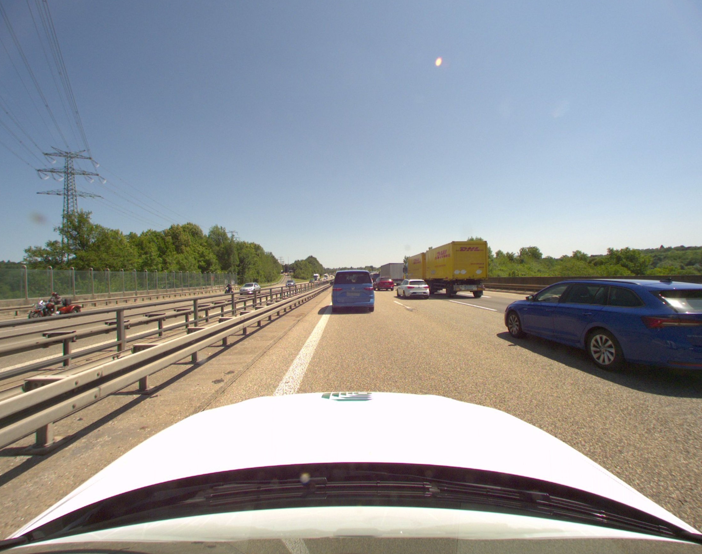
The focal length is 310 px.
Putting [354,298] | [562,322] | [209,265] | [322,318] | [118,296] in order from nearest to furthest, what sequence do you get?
[562,322] → [322,318] → [354,298] → [118,296] → [209,265]

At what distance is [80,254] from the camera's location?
50.3 m

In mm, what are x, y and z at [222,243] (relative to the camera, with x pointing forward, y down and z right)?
(66251, -7176, -28152)

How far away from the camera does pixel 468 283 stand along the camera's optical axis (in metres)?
23.8

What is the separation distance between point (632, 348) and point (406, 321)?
620 cm

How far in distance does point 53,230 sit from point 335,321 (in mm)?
66159

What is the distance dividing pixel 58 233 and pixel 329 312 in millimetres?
66504

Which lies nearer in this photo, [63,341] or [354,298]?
[63,341]

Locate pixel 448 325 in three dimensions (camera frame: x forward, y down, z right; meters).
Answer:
(9.43, 1.46, 2.93)

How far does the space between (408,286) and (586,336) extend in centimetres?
1609

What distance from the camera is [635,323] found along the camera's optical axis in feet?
14.9

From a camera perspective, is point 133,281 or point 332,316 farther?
point 133,281

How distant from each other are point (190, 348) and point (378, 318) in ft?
25.2

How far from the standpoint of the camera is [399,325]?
31.6 ft

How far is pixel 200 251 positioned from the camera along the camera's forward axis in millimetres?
60357

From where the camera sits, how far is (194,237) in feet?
256

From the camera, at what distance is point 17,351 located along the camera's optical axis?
15.1ft

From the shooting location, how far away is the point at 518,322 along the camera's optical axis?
24.9 ft

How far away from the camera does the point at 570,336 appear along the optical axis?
5.85 meters

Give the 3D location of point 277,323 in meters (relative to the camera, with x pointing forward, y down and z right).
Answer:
(9.72, 1.47, -2.34)

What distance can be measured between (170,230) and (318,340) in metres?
72.7

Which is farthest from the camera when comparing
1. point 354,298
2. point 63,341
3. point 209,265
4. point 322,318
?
point 209,265

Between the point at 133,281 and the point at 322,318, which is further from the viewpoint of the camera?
the point at 133,281
